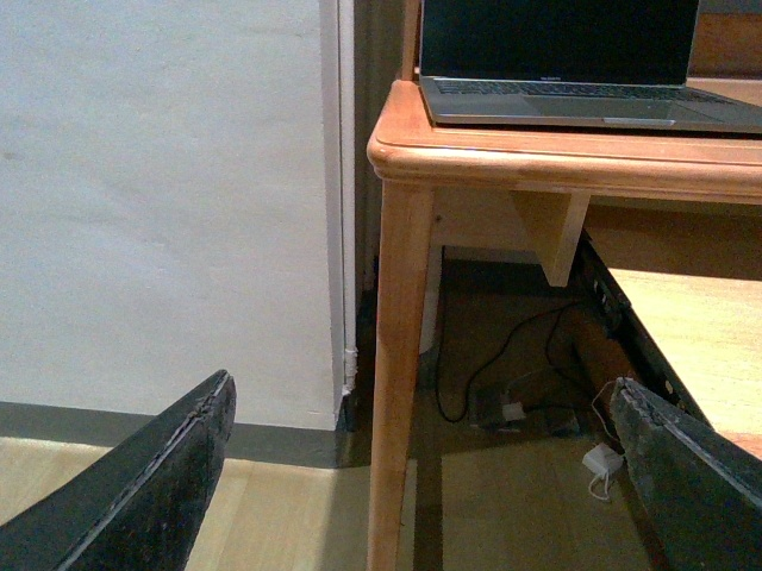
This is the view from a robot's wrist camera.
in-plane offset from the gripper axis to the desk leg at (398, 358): 0.008 m right / 0.200 m down.
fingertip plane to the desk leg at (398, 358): 0.267 m.
